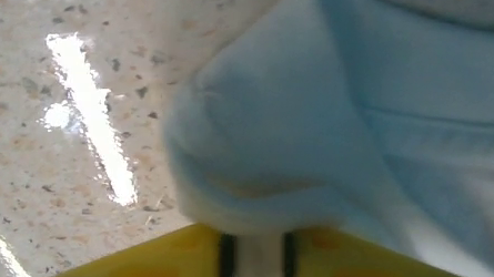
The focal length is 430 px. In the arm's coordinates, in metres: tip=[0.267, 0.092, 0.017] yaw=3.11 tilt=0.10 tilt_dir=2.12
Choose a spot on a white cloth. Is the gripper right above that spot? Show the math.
White cloth: at (444, 141)
Where the gripper would land: (256, 240)
Offset right in the picture ~ 0.036 m
Offset up in the picture ~ 0.024 m
Picture right, in the arm's axes = (cos(yaw), sin(yaw)) = (cos(3.11), sin(3.11)) = (-1.000, 0.032)
Picture up, in the arm's axes = (-sin(yaw), cos(yaw)) = (-0.032, -1.000)
Move = offset right * picture right + offset up * picture up = 0.036 * (-1.000, 0.032) + 0.024 * (-0.032, -1.000) = (-0.037, -0.023) m
New position = tip + move = (0.267, 0.092) + (-0.037, -0.023) = (0.230, 0.069) m
Length of the move = sqrt((-0.037)**2 + (-0.023)**2) = 0.044 m
Lined up (within 0.02 m)? 0.044 >= 0.02, so no
